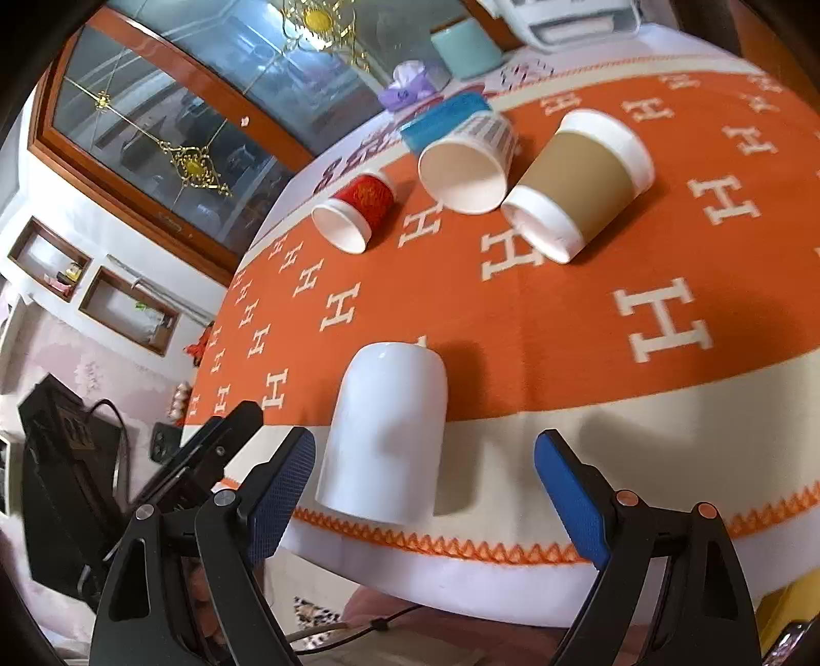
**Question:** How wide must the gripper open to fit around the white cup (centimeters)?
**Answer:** 6

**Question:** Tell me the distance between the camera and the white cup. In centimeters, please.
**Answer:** 14

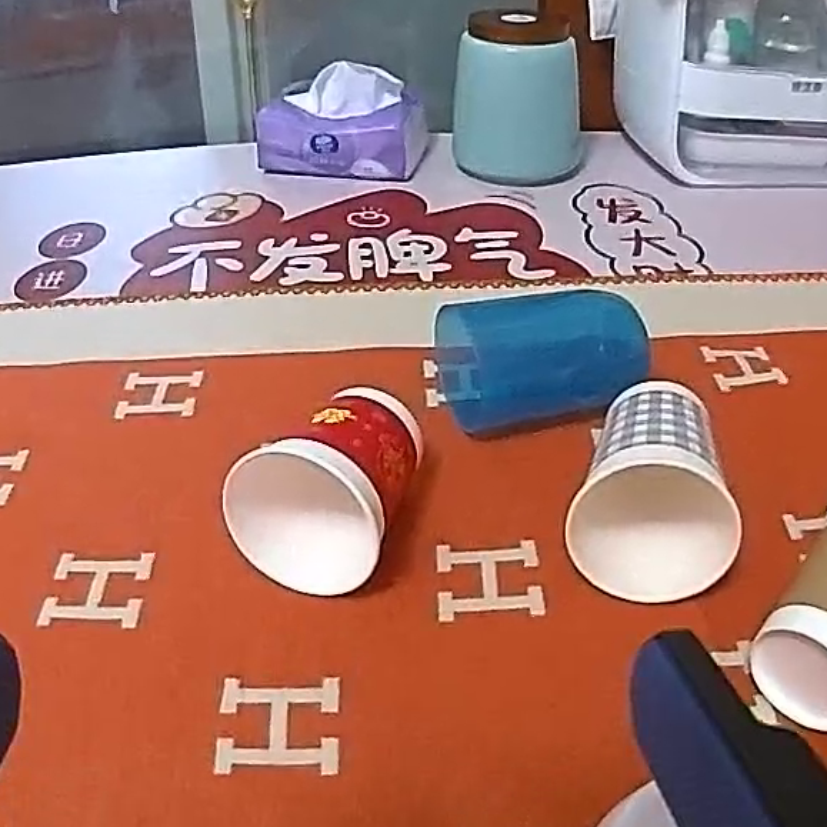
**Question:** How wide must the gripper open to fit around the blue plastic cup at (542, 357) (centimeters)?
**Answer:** 7

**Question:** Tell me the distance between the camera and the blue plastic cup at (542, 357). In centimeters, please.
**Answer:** 44

